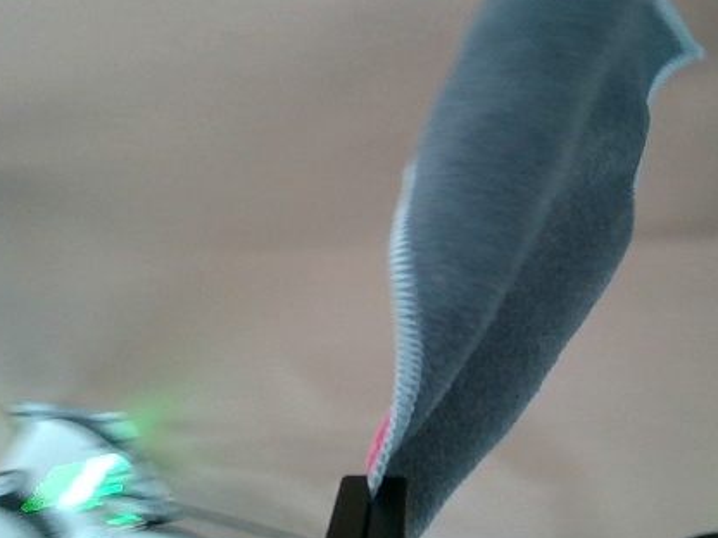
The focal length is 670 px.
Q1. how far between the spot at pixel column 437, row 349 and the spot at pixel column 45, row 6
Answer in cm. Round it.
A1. About 61 cm.

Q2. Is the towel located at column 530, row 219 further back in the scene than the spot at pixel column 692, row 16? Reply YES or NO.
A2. NO.

